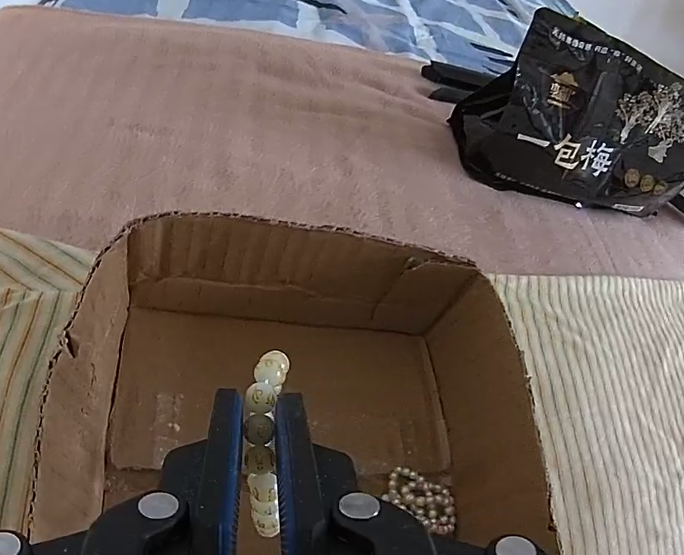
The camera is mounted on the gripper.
Between point <365, 363> and point <404, 38>, the more distant from the lens is point <404, 38>.
Of point <206, 18> and point <203, 504>, the camera is farther from point <206, 18>.
Relative to the camera, point <14, 495> sits at a depth of 6.2 in.
In the comparison between point <188, 192> and point <374, 78>, the closer to the camera is point <188, 192>.
The real-world distance between point <374, 78> and point <206, 18> is approximately 7.4 in.
